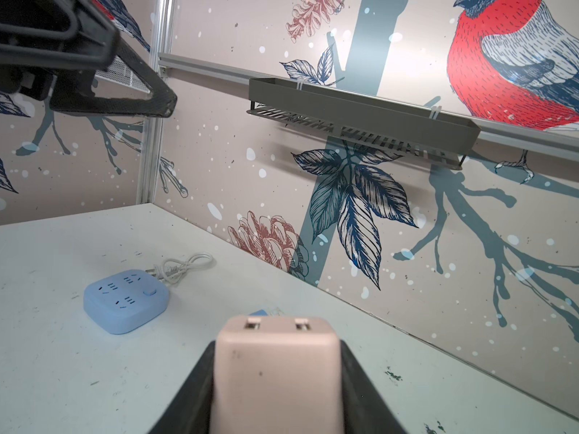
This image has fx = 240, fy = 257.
how far away is the blue block at pixel (126, 300) from point (529, 135) Approximately 68.8 cm.
Could you estimate how far the blue block at pixel (126, 300) is from the camera? Approximately 35.5 cm.
Point (439, 223) is how far from the camera? Approximately 54.1 cm.
What distance is there between point (507, 419) and point (439, 223)? Approximately 32.0 cm.
Camera distance of point (274, 338)? Approximately 7.7 cm.
Would you say point (102, 133) lies more than 100 cm from where the camera is? No.
Does point (194, 300) or point (241, 356) sit farther from the camera? Point (194, 300).
I want to know how far point (241, 356) is from point (102, 133). Approximately 80.8 cm.
